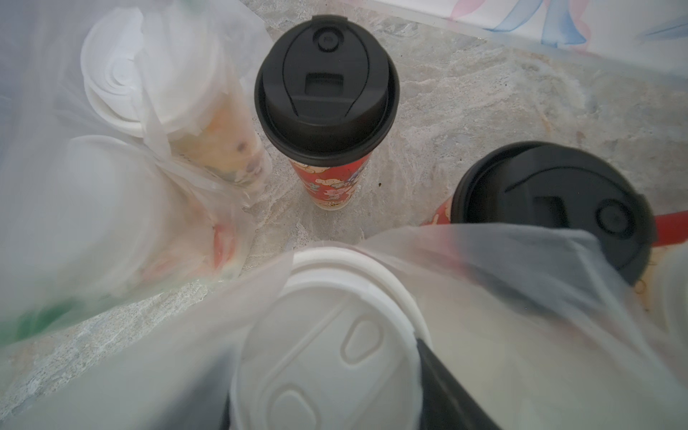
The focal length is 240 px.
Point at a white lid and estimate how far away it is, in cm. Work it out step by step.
Pixel: (328, 371)
Edges: (247, 338), (415, 338)
Size in the image = 415 - 247 = 168 px
Real size ≈ 6.1 cm
Depth = focal length * real size / size in the image = 240 * 6.1 / 168 = 8.7 cm
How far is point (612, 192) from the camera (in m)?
0.119
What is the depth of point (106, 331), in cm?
28.9
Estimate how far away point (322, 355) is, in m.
0.086
